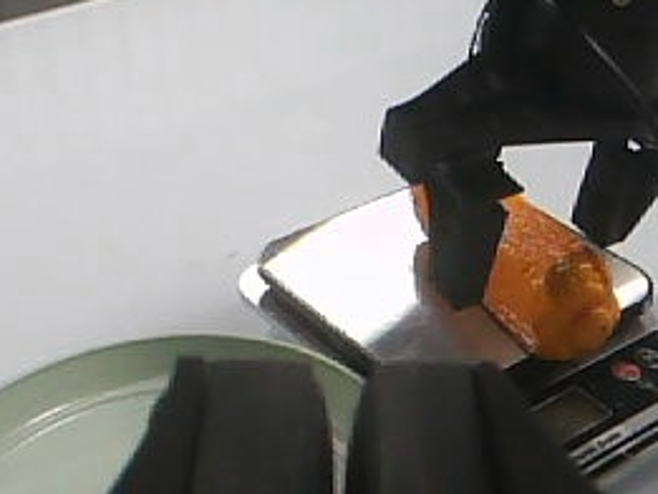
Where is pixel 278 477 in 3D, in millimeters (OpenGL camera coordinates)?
(-4, -17, -95)

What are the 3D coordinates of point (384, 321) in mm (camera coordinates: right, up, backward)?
(23, -31, -523)

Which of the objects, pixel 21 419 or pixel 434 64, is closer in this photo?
pixel 21 419

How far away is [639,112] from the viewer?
0.405 metres

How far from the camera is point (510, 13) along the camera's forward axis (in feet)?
1.310

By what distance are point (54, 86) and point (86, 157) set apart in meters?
0.112

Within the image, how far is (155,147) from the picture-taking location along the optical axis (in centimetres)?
75.1

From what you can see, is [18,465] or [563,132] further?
[18,465]

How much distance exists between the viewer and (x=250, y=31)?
90.5 centimetres

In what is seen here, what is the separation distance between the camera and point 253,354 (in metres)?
0.529

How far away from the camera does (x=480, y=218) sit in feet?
1.415

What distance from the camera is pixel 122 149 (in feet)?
2.471

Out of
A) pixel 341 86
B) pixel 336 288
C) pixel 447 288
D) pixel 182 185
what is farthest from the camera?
pixel 341 86

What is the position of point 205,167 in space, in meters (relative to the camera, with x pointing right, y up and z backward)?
(-0.073, 0.047, -0.727)

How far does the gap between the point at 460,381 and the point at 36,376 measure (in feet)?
1.396

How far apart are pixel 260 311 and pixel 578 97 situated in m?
0.211

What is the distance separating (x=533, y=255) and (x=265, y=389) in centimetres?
39.3

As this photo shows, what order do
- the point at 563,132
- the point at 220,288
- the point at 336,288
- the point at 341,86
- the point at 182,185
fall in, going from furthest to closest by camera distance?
the point at 341,86 > the point at 182,185 > the point at 220,288 > the point at 336,288 > the point at 563,132

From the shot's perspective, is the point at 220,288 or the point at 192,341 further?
the point at 220,288

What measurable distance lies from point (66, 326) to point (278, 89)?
0.279 m

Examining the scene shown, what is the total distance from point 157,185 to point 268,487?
62.7 cm

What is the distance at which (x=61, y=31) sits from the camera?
0.916 meters

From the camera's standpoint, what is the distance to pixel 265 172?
72.2 cm
